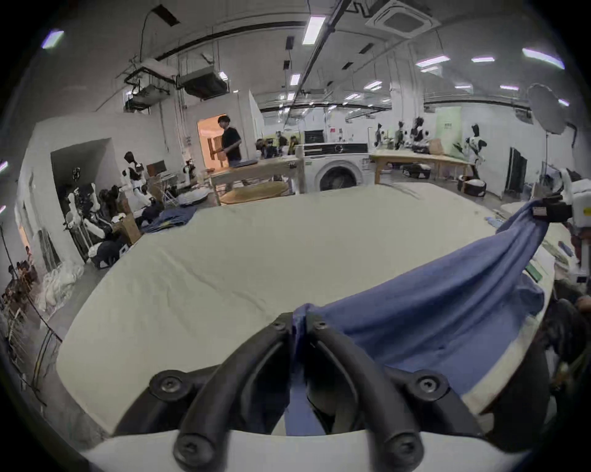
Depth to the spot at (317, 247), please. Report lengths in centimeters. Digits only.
50.4
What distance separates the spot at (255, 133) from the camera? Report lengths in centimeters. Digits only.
534.0
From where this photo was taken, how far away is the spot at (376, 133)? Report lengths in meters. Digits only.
5.265
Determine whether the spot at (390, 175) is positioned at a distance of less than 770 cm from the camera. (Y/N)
Y.
